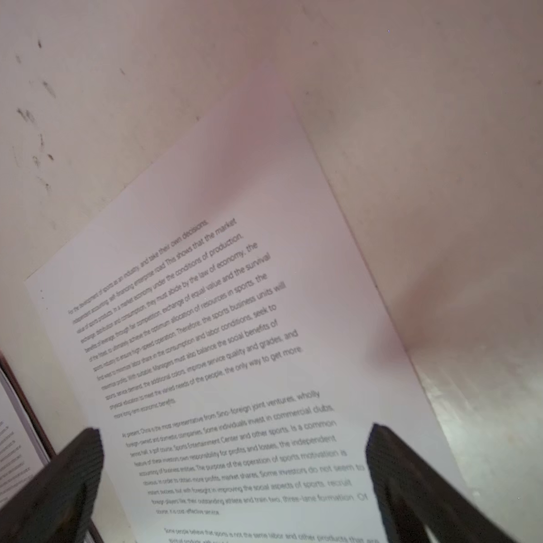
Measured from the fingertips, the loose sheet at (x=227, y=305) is 5.9 centimetres away.
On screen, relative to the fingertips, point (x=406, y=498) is lower.
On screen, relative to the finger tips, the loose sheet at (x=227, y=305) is higher.
